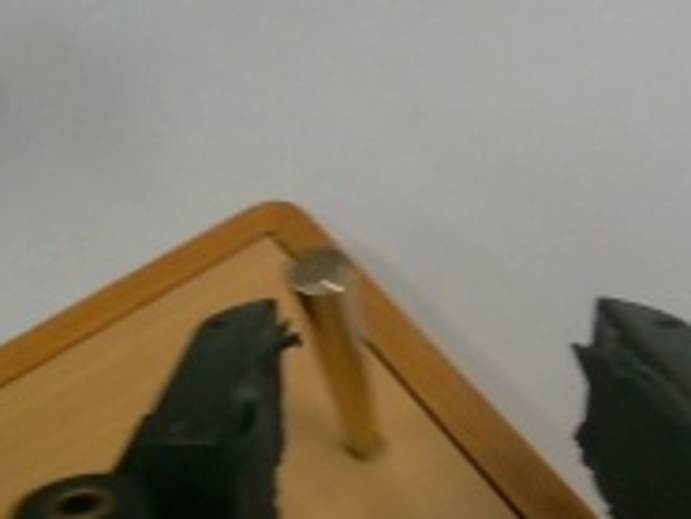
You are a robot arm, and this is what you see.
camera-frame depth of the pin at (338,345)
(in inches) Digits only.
3.5
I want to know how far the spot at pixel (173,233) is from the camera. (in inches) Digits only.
7.7
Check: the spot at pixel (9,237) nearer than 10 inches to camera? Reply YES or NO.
YES
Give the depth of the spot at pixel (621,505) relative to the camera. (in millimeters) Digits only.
85
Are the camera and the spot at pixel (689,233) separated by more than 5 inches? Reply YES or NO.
YES
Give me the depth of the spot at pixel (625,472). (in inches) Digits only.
3.3
